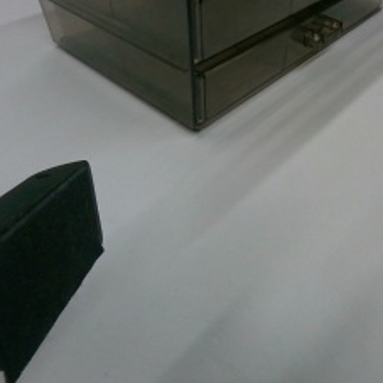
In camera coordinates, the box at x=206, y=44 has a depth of 16.9 centimetres.
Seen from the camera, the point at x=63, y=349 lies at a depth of 12.8 centimetres.
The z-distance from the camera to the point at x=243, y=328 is 13.2 centimetres.
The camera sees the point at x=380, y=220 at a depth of 15.8 centimetres.
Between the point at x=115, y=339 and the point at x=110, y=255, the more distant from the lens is the point at x=110, y=255.
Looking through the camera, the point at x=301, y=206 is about 16.6 centimetres away.
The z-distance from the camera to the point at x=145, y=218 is 16.8 centimetres.
